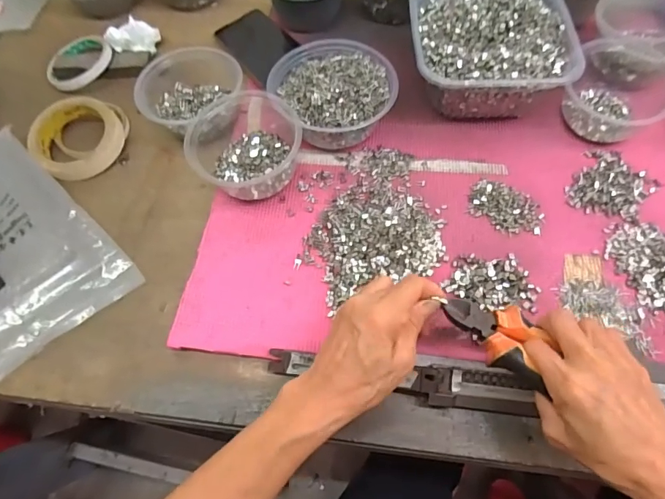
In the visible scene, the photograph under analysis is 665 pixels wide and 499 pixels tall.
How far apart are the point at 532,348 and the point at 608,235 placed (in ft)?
0.629

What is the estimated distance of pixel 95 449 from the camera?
0.876 m

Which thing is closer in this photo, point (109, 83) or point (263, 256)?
point (263, 256)

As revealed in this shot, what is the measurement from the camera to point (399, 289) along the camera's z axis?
1.066ft

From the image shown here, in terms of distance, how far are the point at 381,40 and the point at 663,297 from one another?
1.449 ft

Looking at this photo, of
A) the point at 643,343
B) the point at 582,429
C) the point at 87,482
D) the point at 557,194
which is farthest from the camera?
the point at 87,482

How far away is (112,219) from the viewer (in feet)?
1.594

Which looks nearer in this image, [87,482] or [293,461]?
[293,461]

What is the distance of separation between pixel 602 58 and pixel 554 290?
0.314 m

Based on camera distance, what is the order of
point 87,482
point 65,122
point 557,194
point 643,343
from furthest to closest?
point 87,482 → point 65,122 → point 557,194 → point 643,343

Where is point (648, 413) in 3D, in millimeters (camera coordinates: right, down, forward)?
(207, 108, 274)

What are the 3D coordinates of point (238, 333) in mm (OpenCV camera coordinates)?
(-86, 77, 404)

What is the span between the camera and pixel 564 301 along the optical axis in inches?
15.67

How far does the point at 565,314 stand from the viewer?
0.315 meters

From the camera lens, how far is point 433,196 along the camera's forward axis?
460 mm

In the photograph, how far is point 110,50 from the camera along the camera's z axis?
1.878ft

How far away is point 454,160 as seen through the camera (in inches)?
18.94

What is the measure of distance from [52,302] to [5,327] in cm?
4.3

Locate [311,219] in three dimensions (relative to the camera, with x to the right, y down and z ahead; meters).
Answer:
(-0.021, -0.031, 0.455)

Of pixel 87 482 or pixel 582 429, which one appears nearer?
pixel 582 429

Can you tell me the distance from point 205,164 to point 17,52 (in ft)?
1.199

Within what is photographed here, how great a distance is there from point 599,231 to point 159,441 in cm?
94.4

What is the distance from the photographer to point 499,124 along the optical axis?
0.502 m
